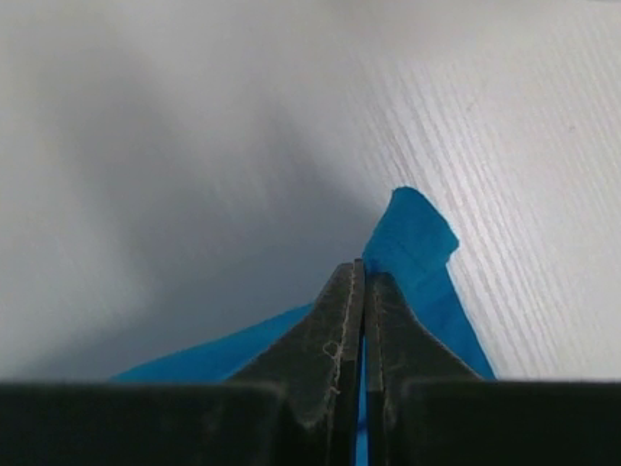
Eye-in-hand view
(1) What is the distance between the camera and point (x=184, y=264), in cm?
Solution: Around 24.2cm
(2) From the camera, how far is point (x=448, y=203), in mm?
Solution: Around 243mm
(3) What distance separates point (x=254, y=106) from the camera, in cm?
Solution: Around 23.4cm
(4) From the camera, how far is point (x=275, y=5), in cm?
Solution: Around 22.9cm
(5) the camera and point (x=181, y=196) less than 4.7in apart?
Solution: No
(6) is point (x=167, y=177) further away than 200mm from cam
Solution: Yes
